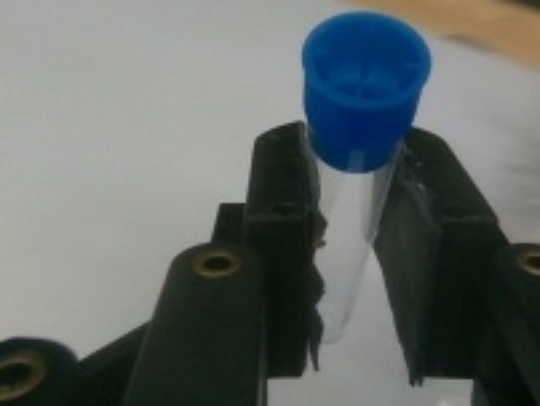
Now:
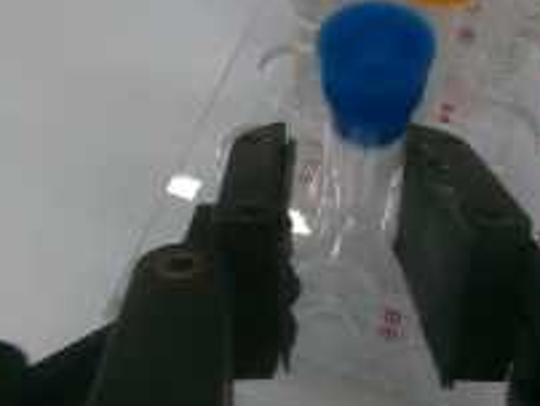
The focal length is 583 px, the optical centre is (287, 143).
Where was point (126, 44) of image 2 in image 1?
hidden
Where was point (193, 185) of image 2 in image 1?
hidden
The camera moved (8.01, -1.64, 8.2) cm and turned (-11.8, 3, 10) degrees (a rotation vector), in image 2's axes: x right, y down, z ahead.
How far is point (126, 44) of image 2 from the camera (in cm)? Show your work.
Match in image 1: hidden, so can't triangulate
Depth ≈ 23.1 cm
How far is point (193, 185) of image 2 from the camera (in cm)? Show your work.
Match in image 1: hidden, so can't triangulate
Depth ≈ 19.8 cm
